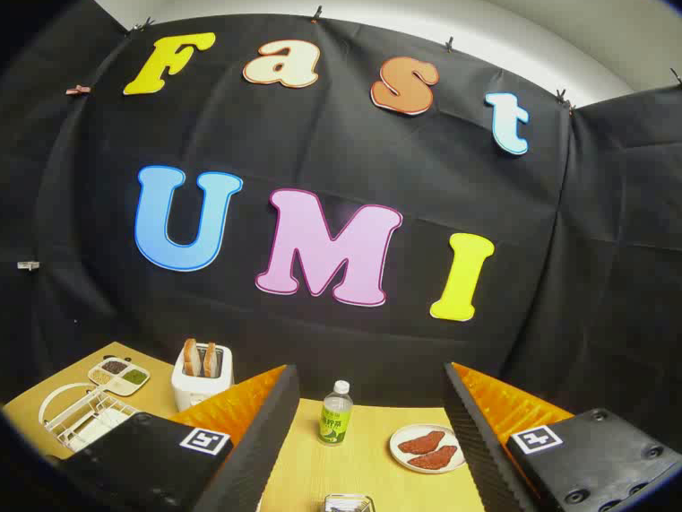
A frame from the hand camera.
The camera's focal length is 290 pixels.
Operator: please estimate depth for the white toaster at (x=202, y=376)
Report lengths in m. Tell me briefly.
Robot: Around 0.499m.
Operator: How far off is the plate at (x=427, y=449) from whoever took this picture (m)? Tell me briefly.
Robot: The depth is 0.480m.
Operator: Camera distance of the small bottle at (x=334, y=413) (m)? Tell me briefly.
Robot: The depth is 0.476m.
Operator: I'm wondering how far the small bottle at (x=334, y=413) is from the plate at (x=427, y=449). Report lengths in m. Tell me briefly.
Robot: My estimate is 0.239m.
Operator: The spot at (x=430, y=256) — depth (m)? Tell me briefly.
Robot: 0.761m or so.
